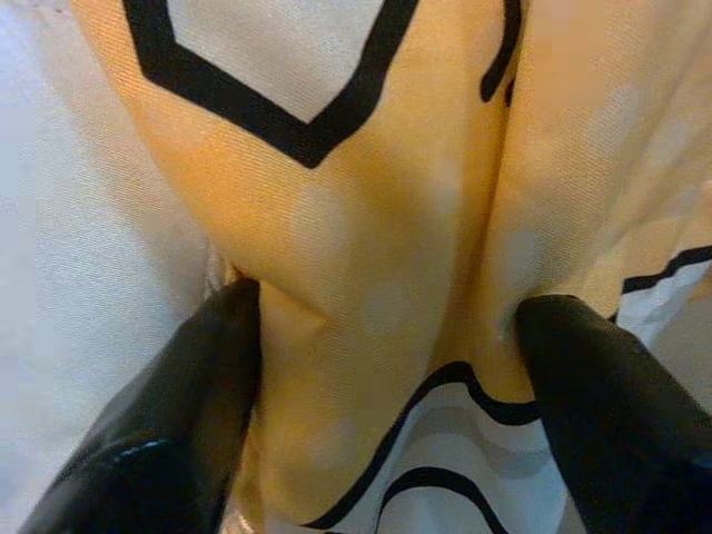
How far away does the point at [323, 445] sit from the point where this was shot?
(A) 6 centimeters
(B) 13 centimeters
(C) 9 centimeters
(D) 20 centimeters
Answer:
C
camera to the point at [336, 292] distance pls
(A) 8 centimeters
(B) 15 centimeters
(C) 4 centimeters
(D) 2 centimeters
Answer:
A
camera to the point at [233, 110] distance pls
(A) 14 centimeters
(B) 7 centimeters
(C) 3 centimeters
Answer:
B
How far away from the viewer does the point at [278, 255] sit?
(A) 16 centimeters
(B) 7 centimeters
(C) 4 centimeters
Answer:
B
From the camera, how far is the point at [10, 95]?
(A) 8 centimeters
(B) 11 centimeters
(C) 5 centimeters
Answer:
A
Tell me how far into the scene the point at [368, 275] sits, measured from the camera.
(A) 8 centimeters
(B) 12 centimeters
Answer:
A
